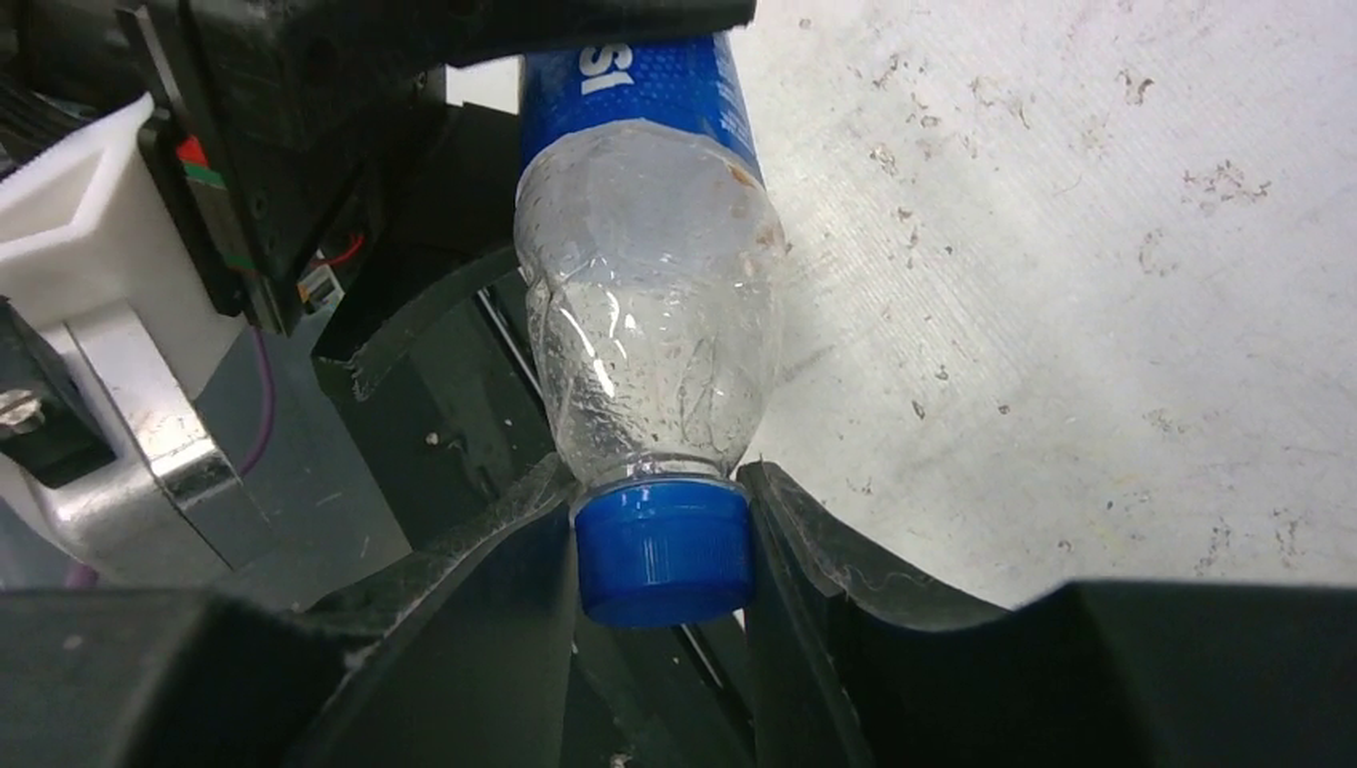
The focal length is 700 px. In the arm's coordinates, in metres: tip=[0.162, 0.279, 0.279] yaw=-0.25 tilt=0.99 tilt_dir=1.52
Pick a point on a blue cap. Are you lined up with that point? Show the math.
Blue cap: pixel (661, 532)
Spot straight below the gripper: (659, 467)
Offset right in the picture ≈ 0.012 m
Offset up in the picture ≈ -0.009 m
Picture right, in the arm's axes = (cos(yaw), sin(yaw)) = (cos(-0.25), sin(-0.25)) = (0.969, -0.247)
Picture up, in the arm's axes = (-sin(yaw), cos(yaw)) = (0.247, 0.969)
Move = offset right × picture right + offset up × picture up = 0.012 × (0.969, -0.247) + (-0.009) × (0.247, 0.969) = (0.009, -0.012) m
Goal = tip + move = (0.162, 0.279) + (0.009, -0.012) = (0.171, 0.267) m
Length of the move = √(0.009² + (-0.012)²) = 0.015 m
Lined up (within 0.02 m)? 0.015 < 0.02, so yes
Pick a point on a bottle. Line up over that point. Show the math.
Bottle: pixel (647, 228)
Spot straight below the gripper: (659, 467)
Offset right in the picture ≈ 0.005 m
Offset up in the picture ≈ 0.045 m
Picture right, in the arm's axes = (cos(yaw), sin(yaw)) = (cos(-0.25), sin(-0.25)) = (0.969, -0.247)
Picture up, in the arm's axes = (-sin(yaw), cos(yaw)) = (0.247, 0.969)
Move = offset right × picture right + offset up × picture up = 0.005 × (0.969, -0.247) + 0.045 × (0.247, 0.969) = (0.016, 0.042) m
Goal = tip + move = (0.162, 0.279) + (0.016, 0.042) = (0.178, 0.321) m
Length of the move = √(0.016² + 0.042²) = 0.045 m
Lined up before the move (within 0.02 m)? 0.045 ≥ 0.02, so no
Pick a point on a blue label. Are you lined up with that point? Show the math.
Blue label: pixel (666, 84)
Spot straight below the gripper: (659, 467)
Offset right in the picture ≈ 0.004 m
Offset up in the picture ≈ 0.081 m
Picture right, in the arm's axes = (cos(yaw), sin(yaw)) = (cos(-0.25), sin(-0.25)) = (0.969, -0.247)
Picture up, in the arm's axes = (-sin(yaw), cos(yaw)) = (0.247, 0.969)
Move = offset right × picture right + offset up × picture up = 0.004 × (0.969, -0.247) + 0.081 × (0.247, 0.969) = (0.024, 0.078) m
Goal = tip + move = (0.162, 0.279) + (0.024, 0.078) = (0.186, 0.357) m
Length of the move = √(0.024² + 0.078²) = 0.082 m
Lined up (within 0.02 m)? 0.082 ≥ 0.02, so no
